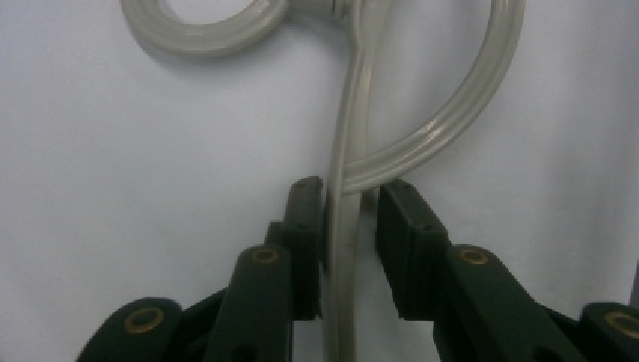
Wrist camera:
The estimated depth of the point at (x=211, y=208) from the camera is 4.4 inches.
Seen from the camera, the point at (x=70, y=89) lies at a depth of 4.5 inches.
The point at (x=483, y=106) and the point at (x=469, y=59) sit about 1.8 inches from each other.
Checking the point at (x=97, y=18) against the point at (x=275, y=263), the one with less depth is the point at (x=275, y=263).
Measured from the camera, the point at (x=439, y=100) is 4.6 inches away.
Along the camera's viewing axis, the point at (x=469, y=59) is 4.6 inches out.
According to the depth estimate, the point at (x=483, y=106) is 3.2 inches from the camera.
